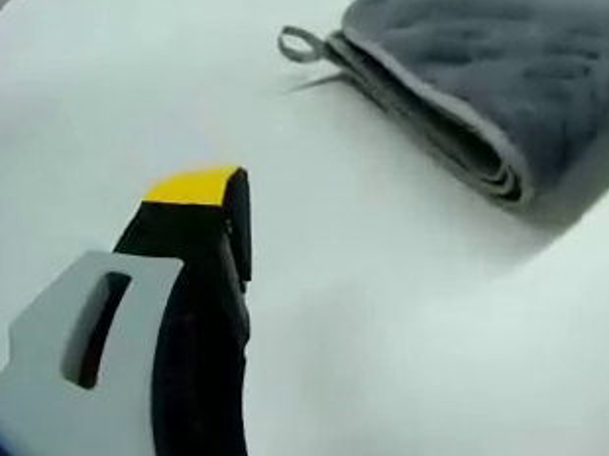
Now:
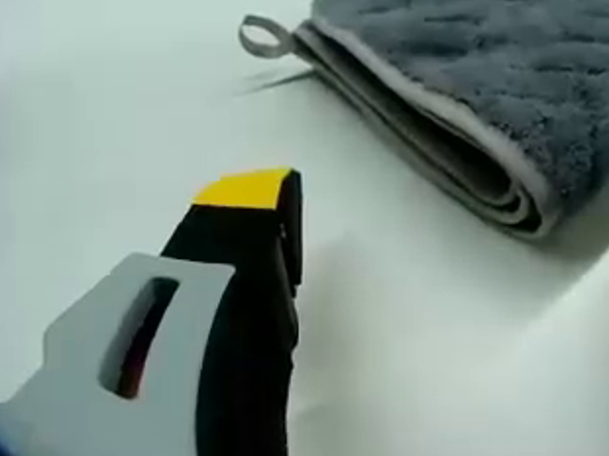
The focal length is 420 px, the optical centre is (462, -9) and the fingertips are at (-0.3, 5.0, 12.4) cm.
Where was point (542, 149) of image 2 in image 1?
[525, 137]
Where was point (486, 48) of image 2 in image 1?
[486, 58]
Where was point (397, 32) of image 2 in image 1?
[415, 44]
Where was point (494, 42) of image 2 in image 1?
[493, 53]
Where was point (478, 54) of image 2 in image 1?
[479, 62]
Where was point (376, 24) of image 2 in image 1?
[397, 38]
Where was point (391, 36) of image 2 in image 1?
[410, 47]
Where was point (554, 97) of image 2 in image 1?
[537, 97]
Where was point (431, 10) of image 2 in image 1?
[443, 27]
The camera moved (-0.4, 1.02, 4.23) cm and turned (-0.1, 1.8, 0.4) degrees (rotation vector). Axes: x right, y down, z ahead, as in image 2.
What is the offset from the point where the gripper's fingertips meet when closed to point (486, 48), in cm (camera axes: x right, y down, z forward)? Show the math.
Match in image 1: (486, 58)
Lens distortion: small
Corrected for the turn = (486, 58) rotated by (0.1, -1.8, -0.4) degrees = (473, 57)
Parallax in x = 473 − 486 = -13 px
Pixels from centre = 473 − 462 = 11 px
Depth = (focal length × move right − pixels from centre × move ahead) / parallax = (420 × (-0.4) − 11 × 4.23) / (-13) = (-168 − 46.53) / (-13) = -214.53 / (-13) = 16.5 cm
Right of the camera = (x − centre x) × depth / focal length = (486 − 462) × 16.5 / 420 = 0.9 cm
Down from the camera = (y − centre y) × depth / focal length = (48 − (-9)) × 16.5 / 420 = 2.2 cm
From the fingertips = (right, down, depth) − fingertips = (0.9, 2.2, 16.5) − (-0.3, 5.0, 12.4) = (1.2, -2.8, 4.1) cm
Would the fingertips close on that exact spot? no
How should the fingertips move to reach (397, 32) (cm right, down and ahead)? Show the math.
Match in image 1: (415, 44)
Lens distortion: small
Corrected for the turn = (415, 44) rotated by (0.1, -1.8, -0.4) degrees = (402, 44)
Parallax in y = 44 − 32 = 12 px
Pixels from centre = 44 − (-9) = 53 px
Depth = (focal length × move down − pixels from centre × move ahead) / parallax = (420 × 1.02 − 53 × 4.23) / 12 = (428.4 − 224.19) / 12 = 204.21 / 12 = 17.0 cm
Right of the camera = (x − centre x) × depth / focal length = (397 − 462) × 17.0 / 420 = -2.6 cm
Down from the camera = (y − centre y) × depth / focal length = (32 − (-9)) × 17.0 / 420 = 1.7 cm
From the fingertips = (right, down, depth) − fingertips = (-2.6, 1.7, 17.0) − (-0.3, 5.0, 12.4) = (-2.3, -3.3, 4.6) cm
Would the fingertips close on that exact spot? no
